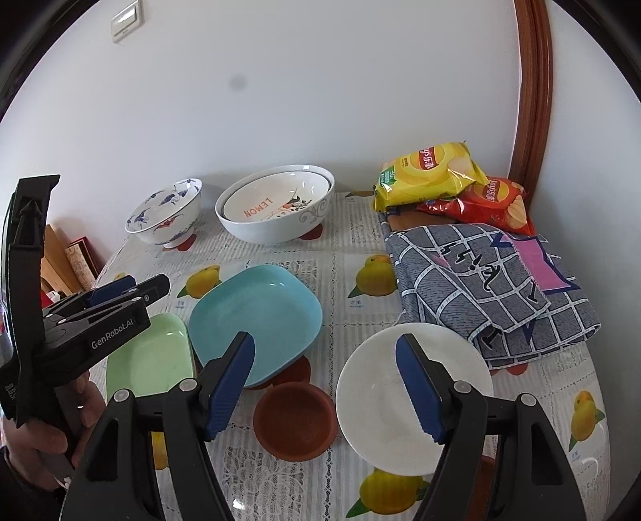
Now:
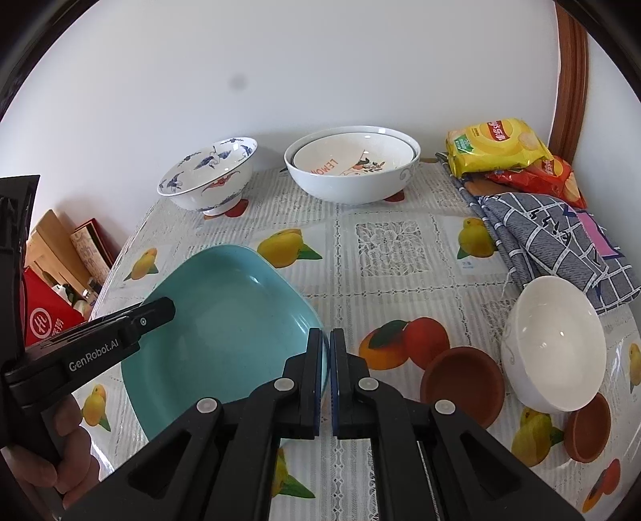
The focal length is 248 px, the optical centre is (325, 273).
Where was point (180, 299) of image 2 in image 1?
hidden
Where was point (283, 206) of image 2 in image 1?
[218, 243]
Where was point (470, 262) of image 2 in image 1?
[360, 301]
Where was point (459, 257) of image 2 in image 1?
[351, 295]
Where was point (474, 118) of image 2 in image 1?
[419, 145]
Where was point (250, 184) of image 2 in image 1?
[200, 221]
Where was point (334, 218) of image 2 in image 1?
[249, 257]
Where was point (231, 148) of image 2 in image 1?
[187, 187]
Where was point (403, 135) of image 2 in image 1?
[324, 170]
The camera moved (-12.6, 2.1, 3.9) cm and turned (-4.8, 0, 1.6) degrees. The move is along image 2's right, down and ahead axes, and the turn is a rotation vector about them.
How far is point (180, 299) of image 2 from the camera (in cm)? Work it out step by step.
Match in image 1: hidden, so can't triangulate
Depth by eye ≈ 16.8 cm
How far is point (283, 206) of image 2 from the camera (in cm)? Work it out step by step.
Match in image 1: (218, 243)
Lens distortion: too large to triangulate
Depth by eye ≈ 36.1 cm
